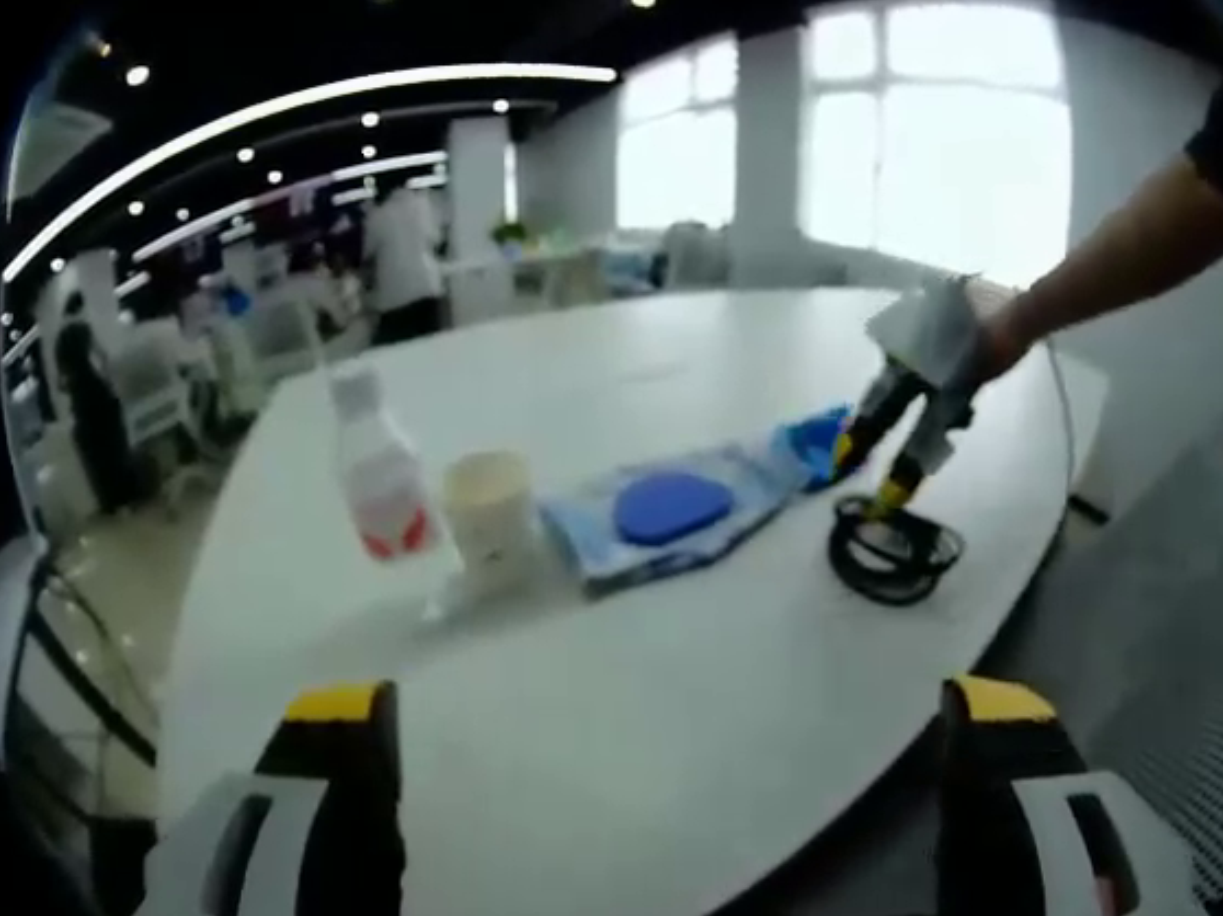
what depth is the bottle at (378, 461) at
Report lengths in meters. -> 0.229 m
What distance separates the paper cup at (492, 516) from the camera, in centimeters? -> 28.4 cm
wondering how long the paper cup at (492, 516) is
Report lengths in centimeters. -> 10.0 cm
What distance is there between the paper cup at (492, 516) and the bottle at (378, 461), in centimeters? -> 8.3 cm
